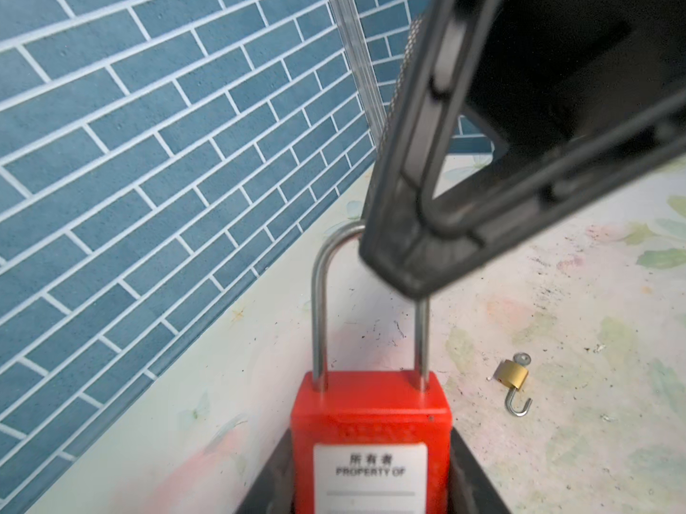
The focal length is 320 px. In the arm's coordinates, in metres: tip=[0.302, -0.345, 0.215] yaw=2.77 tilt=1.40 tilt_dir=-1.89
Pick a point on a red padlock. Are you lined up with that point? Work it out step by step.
Red padlock: at (371, 418)
Going straight down, the gripper lands at: (365, 441)
Gap right in the picture ≈ 0.009 m
Gap up in the picture ≈ -0.006 m (measured parallel to the ground, though from here the point appears above the landing spot)
Picture right, in the arm's axes = (cos(yaw), sin(yaw)) = (cos(2.77), sin(2.77)) = (-0.932, 0.363)
Picture up, in the arm's axes = (-sin(yaw), cos(yaw)) = (-0.363, -0.932)
Move = gap right × picture right + gap up × picture up = 0.009 × (-0.932, 0.363) + (-0.006) × (-0.363, -0.932) = (-0.006, 0.009) m
Target = tip + move = (0.302, -0.345) + (-0.006, 0.009) = (0.296, -0.336) m
Distance to move = √((-0.006)² + 0.009²) = 0.011 m
Lined up (within 0.02 m)? 0.011 < 0.02, so yes
